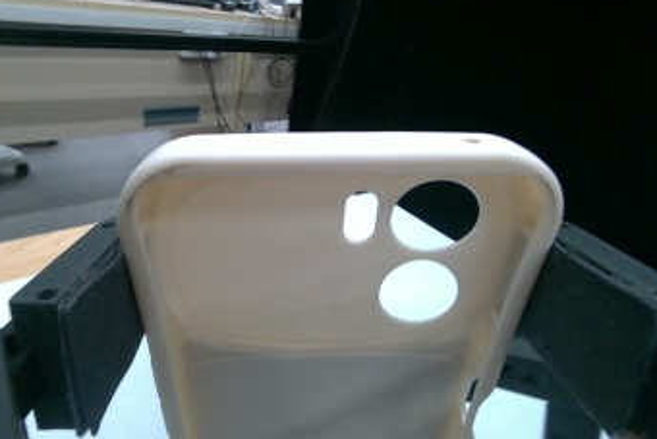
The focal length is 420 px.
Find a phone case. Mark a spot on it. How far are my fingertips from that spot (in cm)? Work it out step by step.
Where the fingertips would meet: at (321, 230), depth ≈ 11.2 cm
Phone case: at (294, 356), depth ≈ 9.1 cm
Forward = object depth - fingertip depth = 9.1 - 11.2 = -2.1 cm
Right of the fingertips ≈ -0.8 cm
Down from the fingertips ≈ 2.6 cm
Total distance = √(forward² + right² + down²) = √((-2.1)² + (-0.8)² + 2.6²) = 3.4 cm
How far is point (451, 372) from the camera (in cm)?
9.5
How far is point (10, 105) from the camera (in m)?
1.230
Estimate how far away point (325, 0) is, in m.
1.350
